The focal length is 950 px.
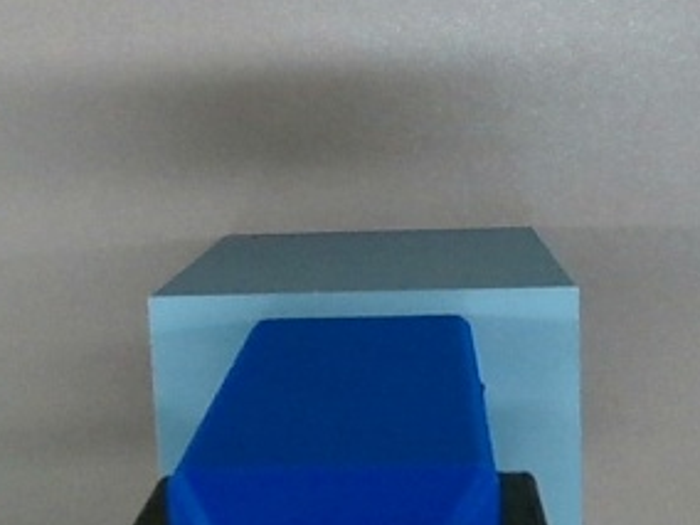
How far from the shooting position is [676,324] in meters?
0.274

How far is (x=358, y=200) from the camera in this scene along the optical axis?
0.901ft

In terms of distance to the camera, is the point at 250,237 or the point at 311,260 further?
the point at 250,237

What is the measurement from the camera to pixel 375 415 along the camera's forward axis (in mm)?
150

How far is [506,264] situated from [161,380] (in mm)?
81

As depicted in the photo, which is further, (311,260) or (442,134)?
(442,134)

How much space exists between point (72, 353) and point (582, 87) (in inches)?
6.60

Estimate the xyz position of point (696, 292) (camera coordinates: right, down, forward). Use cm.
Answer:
(10.1, 0.9, 27.2)

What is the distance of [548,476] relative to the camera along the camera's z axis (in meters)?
0.203

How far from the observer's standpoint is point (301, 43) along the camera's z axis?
268 millimetres

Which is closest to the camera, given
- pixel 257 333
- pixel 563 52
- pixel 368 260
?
pixel 257 333

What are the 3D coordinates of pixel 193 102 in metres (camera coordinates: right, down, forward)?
(-0.045, -0.046, 0.273)

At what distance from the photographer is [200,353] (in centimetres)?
20.4

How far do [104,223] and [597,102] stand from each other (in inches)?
5.76

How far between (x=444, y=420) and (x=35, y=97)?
181 mm

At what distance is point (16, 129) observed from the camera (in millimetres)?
278

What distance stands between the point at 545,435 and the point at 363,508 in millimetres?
83

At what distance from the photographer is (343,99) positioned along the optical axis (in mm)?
270

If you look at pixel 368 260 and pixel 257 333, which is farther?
pixel 368 260

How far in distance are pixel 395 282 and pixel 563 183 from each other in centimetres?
8.4

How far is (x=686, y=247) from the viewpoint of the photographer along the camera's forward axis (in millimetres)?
270

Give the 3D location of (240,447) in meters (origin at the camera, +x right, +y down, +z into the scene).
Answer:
(-0.016, 0.026, 0.142)

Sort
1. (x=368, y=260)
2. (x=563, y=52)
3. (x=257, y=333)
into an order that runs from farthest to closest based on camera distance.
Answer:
(x=563, y=52) → (x=368, y=260) → (x=257, y=333)
